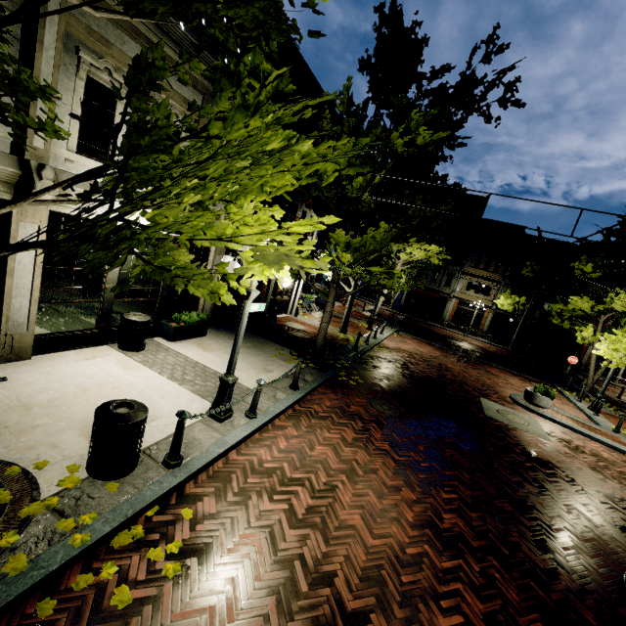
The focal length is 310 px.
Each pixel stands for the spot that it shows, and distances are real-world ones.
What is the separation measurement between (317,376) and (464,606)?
20.5 feet

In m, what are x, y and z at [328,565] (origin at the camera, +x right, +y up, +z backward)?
(0.19, -3.20, -3.96)

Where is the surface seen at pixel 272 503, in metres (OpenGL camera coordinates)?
(-0.61, -2.84, -4.67)

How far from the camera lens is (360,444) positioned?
22.6 feet

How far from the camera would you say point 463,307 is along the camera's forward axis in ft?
116

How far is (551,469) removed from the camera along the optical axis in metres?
8.31

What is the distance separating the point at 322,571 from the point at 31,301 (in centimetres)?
679

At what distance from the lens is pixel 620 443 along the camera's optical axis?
11.6 metres

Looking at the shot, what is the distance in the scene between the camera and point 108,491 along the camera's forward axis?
396 cm

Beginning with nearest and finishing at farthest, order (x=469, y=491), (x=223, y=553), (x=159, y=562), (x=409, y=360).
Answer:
1. (x=159, y=562)
2. (x=223, y=553)
3. (x=469, y=491)
4. (x=409, y=360)

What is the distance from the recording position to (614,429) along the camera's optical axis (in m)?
12.7

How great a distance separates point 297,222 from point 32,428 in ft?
16.2

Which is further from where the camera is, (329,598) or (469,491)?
(469,491)

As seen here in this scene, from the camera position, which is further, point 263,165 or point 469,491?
point 469,491

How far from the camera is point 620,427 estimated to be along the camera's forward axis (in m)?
12.6

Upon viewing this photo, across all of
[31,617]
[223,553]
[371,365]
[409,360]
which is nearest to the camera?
[31,617]

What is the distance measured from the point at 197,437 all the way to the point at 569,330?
836 inches

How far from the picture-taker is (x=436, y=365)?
16016 millimetres

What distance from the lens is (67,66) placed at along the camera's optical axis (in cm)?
547

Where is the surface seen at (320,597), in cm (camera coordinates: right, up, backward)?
(8, -325, -358)

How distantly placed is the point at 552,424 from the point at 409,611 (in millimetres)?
11439

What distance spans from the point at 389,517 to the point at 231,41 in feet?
22.5
